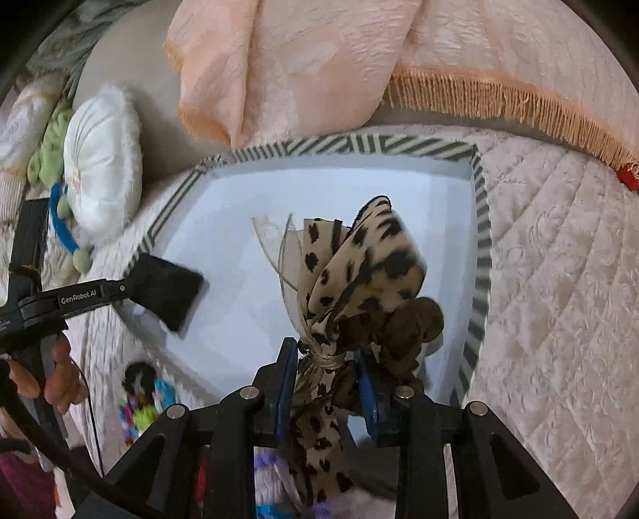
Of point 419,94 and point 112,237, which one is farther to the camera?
point 112,237

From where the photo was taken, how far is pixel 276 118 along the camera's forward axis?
0.273 m

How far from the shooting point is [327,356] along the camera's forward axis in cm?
10.5

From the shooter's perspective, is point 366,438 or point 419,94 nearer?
point 366,438

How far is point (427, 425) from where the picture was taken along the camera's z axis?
0.192 feet

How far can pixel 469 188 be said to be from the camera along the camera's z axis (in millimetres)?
164

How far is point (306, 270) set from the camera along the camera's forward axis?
9.5cm

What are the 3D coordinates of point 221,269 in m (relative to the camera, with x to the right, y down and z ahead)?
(-0.091, -0.013, 0.211)

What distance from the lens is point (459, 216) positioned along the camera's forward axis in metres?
0.157

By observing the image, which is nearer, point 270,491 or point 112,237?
point 270,491

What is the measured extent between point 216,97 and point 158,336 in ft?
1.039

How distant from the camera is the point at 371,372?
91 mm

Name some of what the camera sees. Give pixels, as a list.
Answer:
- quilted bedcover (559, 280)
- leopard-print bow scrunchie (360, 272)

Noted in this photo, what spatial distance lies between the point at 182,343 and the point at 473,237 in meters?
0.244

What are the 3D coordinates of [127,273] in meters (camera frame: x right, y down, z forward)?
(-0.231, -0.012, 0.226)

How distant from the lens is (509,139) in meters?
0.182

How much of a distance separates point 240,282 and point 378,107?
0.795 ft

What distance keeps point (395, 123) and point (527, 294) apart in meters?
0.241
